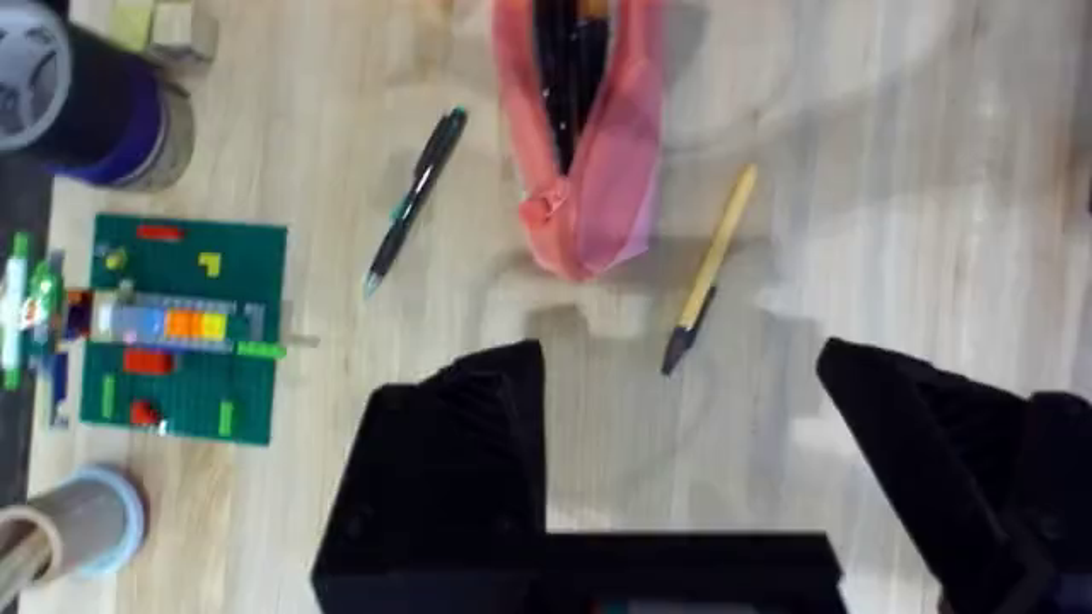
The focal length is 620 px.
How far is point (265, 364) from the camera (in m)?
0.457
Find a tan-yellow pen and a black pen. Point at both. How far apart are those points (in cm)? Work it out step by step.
Tan-yellow pen: at (685, 333), depth ≈ 40.4 cm
Black pen: at (449, 128), depth ≈ 42.8 cm
Offset in the image plane ≈ 21.0 cm
Depth offset = 42.8 − 40.4 = 2.4 cm
Distance = √(offset in the image plane² + depth offset²) = √(21.0² + 2.4²) = 21.1 cm
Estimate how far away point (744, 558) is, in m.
0.103
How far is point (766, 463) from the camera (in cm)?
40.4
